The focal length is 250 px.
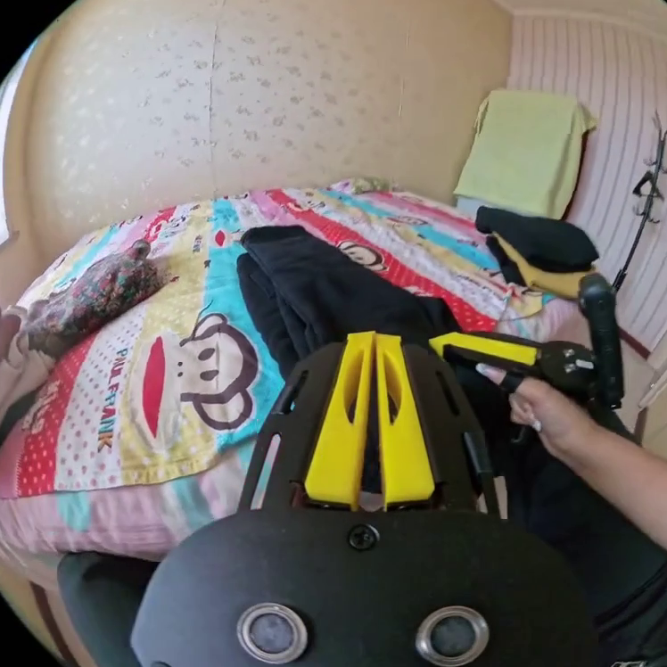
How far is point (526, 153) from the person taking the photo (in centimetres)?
138.6

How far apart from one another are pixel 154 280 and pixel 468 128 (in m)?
2.773

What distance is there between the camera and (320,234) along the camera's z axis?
80.3 cm

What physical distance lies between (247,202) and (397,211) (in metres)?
0.857

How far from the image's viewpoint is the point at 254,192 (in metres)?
1.544

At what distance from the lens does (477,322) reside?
0.383m

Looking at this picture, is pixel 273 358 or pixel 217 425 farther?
pixel 273 358

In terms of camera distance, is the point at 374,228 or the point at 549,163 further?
the point at 549,163

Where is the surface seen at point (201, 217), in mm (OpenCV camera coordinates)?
(-651, -552, 1066)

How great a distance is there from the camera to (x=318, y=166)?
1.623 metres

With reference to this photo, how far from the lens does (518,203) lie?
1574 mm

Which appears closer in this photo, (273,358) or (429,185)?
(273,358)

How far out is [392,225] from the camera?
0.912 meters

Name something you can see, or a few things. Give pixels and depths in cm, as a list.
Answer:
- black thermal pants (334, 297): 32.6 cm

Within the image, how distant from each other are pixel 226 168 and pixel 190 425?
1774 millimetres

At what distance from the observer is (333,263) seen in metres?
0.396

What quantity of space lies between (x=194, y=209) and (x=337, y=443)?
1608mm

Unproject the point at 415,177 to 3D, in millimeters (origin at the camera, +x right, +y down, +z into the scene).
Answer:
(673, -1400, 1904)
